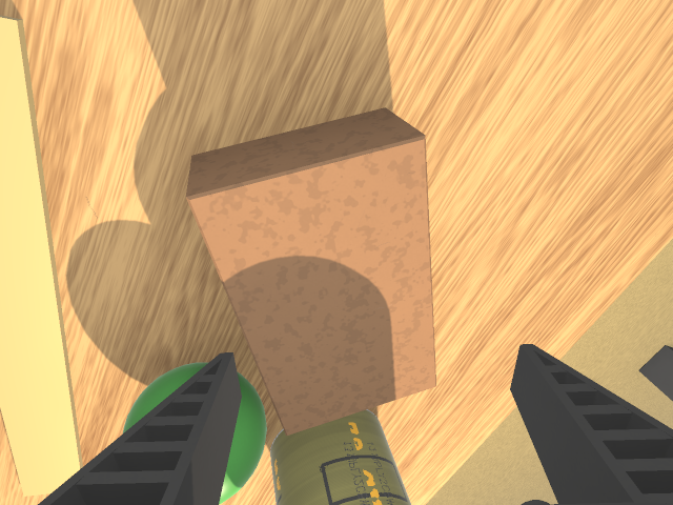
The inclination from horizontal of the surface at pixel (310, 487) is 90 degrees.
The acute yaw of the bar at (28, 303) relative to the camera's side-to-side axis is 77 degrees.
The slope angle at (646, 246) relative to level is 0 degrees.
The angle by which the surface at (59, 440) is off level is 0 degrees.
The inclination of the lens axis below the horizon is 55 degrees.
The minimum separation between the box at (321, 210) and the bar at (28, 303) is 4.4 cm.
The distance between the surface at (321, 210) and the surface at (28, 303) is 11.5 cm.
